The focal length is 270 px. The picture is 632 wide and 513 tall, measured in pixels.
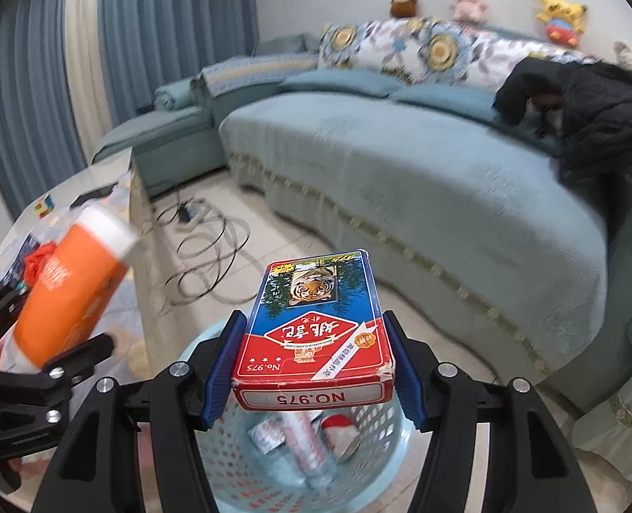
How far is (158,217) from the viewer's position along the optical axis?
3.938 feet

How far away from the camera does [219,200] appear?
1260 mm

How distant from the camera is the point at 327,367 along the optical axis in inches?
3.38

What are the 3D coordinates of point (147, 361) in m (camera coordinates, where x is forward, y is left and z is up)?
(0.223, 0.174, -0.109)

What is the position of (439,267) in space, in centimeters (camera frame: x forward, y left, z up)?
(54.4, -27.0, -2.5)

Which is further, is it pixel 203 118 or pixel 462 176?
pixel 203 118

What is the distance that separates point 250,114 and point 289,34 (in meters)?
1.42

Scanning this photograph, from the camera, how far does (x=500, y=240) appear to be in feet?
1.28

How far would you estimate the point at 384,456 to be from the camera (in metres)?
0.20

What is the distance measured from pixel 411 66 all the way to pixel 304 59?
682 mm

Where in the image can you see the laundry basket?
(287, 510)

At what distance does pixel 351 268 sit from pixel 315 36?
6.806 ft

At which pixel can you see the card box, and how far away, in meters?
(316, 331), 0.103 meters

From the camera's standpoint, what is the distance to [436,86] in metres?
0.72

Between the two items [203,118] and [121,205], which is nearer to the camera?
[121,205]

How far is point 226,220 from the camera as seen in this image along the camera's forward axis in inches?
44.01

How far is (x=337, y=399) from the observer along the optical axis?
8.3 centimetres

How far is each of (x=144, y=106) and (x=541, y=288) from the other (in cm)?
251.1
